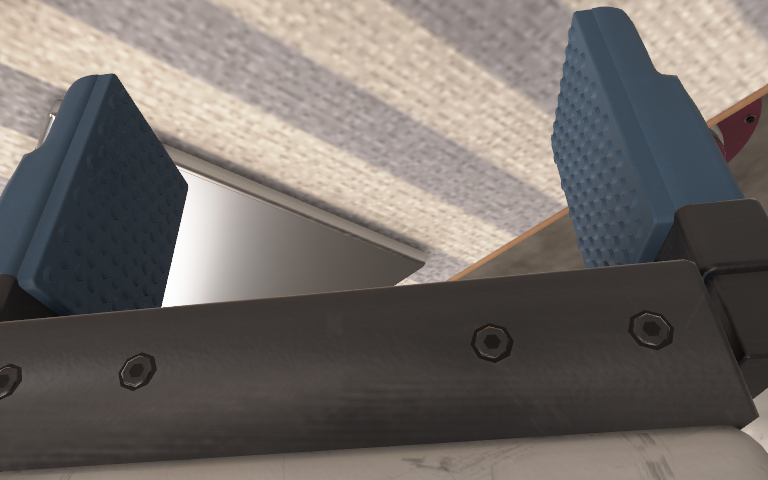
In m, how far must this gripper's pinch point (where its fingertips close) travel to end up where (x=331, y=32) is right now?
0.111

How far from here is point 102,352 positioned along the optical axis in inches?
2.74

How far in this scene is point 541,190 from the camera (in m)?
0.311

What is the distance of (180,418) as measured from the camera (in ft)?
0.208

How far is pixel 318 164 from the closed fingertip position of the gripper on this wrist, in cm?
16.2

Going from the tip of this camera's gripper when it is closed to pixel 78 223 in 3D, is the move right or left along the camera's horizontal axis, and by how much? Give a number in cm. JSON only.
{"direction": "left", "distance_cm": 4.7}

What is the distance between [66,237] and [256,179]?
204mm

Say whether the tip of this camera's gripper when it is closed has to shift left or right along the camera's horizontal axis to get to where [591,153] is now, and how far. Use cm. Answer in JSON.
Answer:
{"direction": "right", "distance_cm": 4.7}

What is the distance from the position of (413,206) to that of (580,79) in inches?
8.43

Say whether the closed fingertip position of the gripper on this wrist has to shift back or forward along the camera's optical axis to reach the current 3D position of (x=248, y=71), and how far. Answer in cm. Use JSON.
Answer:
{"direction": "forward", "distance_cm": 11.0}

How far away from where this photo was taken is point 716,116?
0.279 metres

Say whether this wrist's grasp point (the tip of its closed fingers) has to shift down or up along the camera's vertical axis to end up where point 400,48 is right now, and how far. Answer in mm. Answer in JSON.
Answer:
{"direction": "up", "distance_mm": 50}

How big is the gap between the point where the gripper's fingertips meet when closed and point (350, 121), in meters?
0.139

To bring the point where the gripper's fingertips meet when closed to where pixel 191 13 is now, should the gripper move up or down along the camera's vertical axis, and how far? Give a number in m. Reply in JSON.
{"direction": "up", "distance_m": 0.058}

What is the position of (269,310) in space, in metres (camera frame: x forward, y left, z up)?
(0.070, 0.015, -0.009)

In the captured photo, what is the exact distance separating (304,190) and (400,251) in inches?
2.92

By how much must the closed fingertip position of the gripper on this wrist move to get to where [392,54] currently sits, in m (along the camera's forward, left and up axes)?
(0.105, -0.011, 0.049)

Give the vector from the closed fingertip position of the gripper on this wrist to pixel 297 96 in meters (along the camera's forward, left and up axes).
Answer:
(0.122, 0.032, 0.035)

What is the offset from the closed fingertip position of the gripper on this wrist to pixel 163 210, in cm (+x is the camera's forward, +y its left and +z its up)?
(0.3, 4.5, -2.3)

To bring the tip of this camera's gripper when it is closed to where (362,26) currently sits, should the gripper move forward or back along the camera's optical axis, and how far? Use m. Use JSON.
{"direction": "forward", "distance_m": 0.094}
